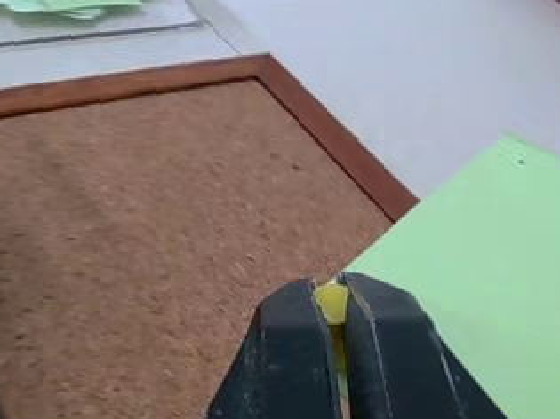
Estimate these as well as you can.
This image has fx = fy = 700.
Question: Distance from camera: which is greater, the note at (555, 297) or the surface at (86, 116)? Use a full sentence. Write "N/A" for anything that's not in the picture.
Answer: Between the note at (555, 297) and the surface at (86, 116), the more distant from the lens is the surface at (86, 116).

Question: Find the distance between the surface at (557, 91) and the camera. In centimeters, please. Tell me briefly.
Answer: The surface at (557, 91) is at a depth of 41cm.

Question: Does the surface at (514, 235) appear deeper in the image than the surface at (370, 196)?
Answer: no

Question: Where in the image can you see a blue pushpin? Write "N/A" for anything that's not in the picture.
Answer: N/A

